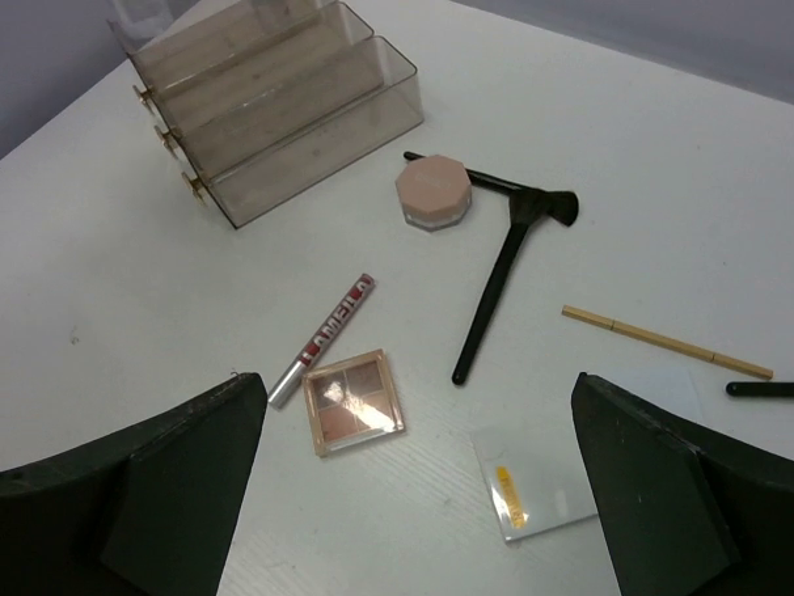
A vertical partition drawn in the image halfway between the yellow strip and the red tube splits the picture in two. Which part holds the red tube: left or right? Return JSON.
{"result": "left"}
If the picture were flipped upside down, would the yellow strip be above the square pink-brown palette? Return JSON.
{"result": "yes"}
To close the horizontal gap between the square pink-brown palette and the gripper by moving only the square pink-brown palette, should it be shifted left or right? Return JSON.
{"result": "right"}
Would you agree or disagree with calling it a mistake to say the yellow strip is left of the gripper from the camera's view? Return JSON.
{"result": "agree"}
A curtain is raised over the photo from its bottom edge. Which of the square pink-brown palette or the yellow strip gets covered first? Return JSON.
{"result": "the yellow strip"}
